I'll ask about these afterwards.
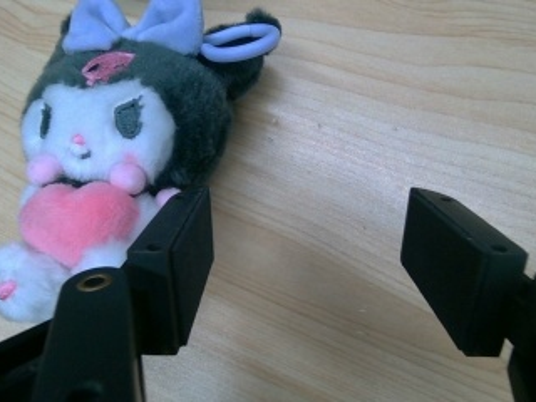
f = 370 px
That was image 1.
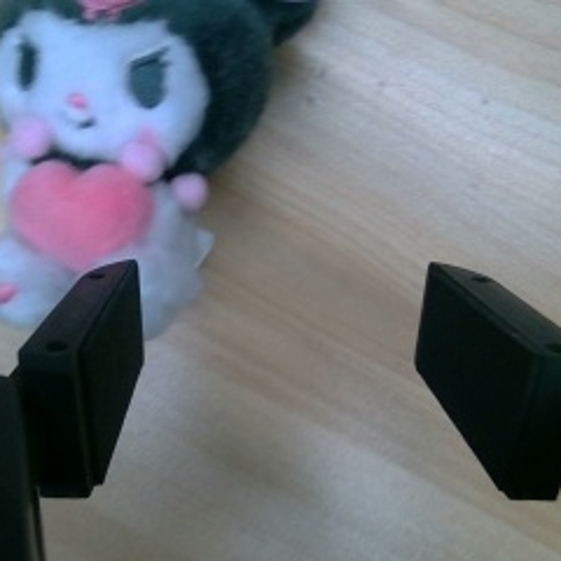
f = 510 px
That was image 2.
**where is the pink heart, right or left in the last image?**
left

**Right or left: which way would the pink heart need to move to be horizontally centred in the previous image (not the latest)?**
right

